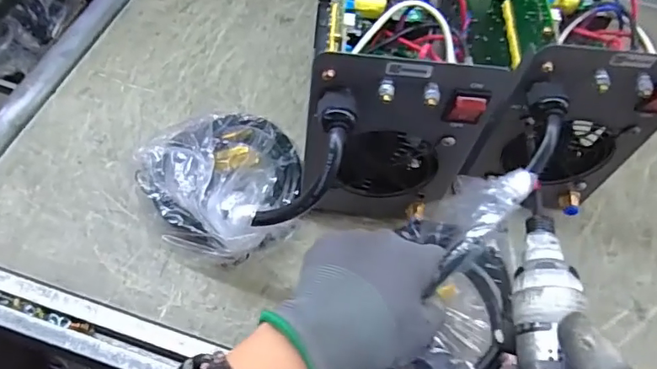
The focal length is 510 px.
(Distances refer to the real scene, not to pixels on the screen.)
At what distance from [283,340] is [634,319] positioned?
13.60 inches

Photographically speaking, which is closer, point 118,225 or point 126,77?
point 118,225

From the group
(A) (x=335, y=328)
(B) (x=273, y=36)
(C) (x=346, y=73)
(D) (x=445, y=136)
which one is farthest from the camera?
(B) (x=273, y=36)

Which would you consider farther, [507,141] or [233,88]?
[233,88]

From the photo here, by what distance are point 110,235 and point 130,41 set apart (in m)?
0.245

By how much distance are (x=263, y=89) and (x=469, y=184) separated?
10.74 inches

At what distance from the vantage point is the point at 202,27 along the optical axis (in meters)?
0.604

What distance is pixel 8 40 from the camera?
100.8 centimetres

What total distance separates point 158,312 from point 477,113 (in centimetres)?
30.0

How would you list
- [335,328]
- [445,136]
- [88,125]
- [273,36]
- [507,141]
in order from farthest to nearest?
[273,36] > [88,125] > [507,141] > [445,136] > [335,328]

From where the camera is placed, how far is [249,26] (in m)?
0.609

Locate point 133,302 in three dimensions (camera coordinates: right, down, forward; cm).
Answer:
(-16.5, 9.9, 43.0)

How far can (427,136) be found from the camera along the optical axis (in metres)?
0.375

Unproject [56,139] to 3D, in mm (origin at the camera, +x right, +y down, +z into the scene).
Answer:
(-270, -45, 505)

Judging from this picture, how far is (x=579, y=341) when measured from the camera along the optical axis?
25.9 centimetres

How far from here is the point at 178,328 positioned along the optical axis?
0.420 meters

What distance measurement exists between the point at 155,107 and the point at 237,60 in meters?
0.108

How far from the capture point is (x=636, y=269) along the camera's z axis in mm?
479

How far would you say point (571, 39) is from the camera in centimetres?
40.7

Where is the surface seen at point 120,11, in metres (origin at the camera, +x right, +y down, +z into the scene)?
(-0.250, -0.207, 0.610)

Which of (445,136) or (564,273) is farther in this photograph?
(445,136)

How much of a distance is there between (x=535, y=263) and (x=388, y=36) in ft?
0.622

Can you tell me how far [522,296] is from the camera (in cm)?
31.0
